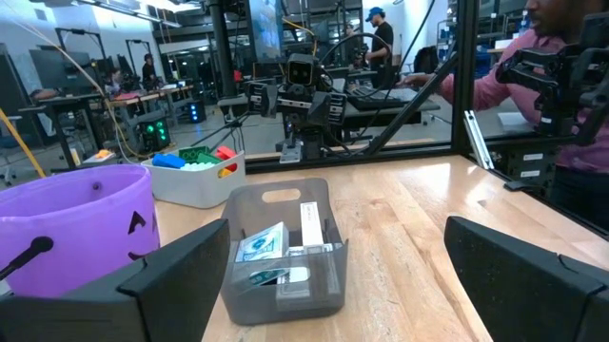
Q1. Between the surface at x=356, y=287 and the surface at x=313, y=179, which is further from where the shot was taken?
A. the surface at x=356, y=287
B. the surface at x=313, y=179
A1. B

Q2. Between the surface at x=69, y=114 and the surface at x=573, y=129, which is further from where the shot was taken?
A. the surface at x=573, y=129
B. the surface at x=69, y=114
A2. B

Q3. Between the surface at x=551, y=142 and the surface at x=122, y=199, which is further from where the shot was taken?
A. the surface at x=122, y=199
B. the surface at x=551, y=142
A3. B

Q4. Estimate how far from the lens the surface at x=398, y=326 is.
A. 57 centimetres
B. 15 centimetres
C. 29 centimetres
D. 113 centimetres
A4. C

